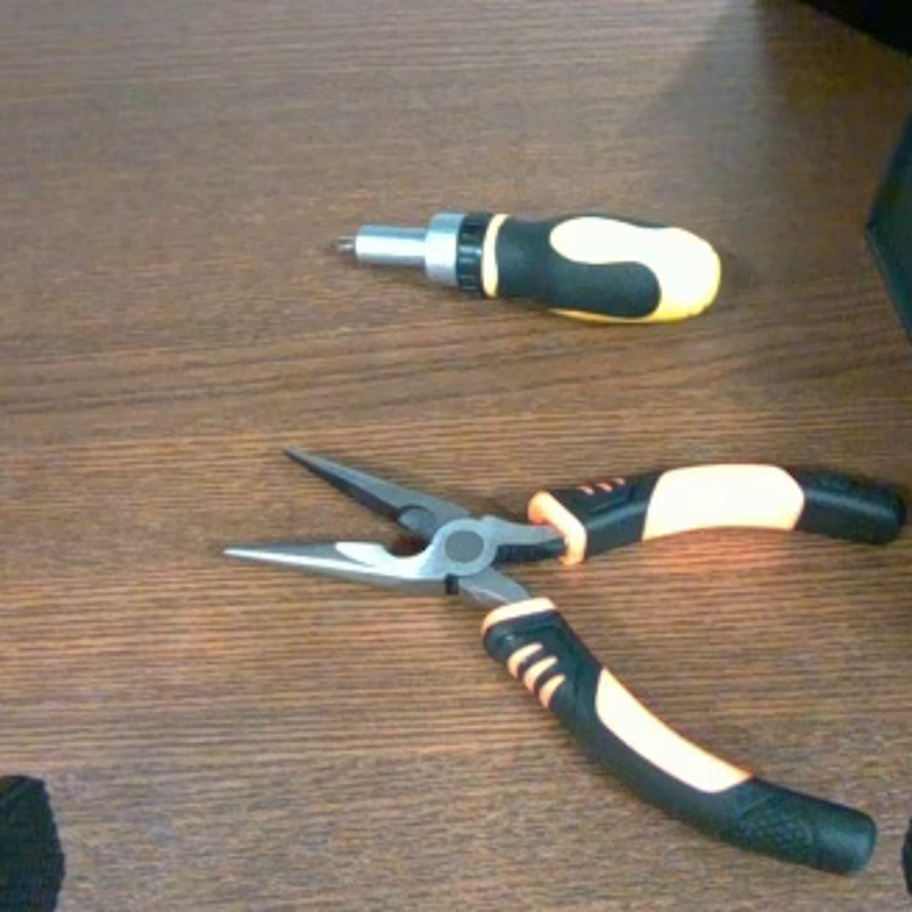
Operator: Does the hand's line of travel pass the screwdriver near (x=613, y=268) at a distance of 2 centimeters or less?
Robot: nope
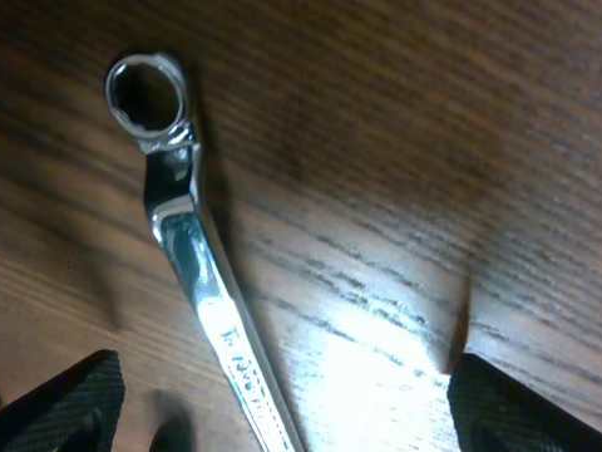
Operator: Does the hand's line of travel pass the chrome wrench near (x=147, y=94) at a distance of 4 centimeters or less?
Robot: nope
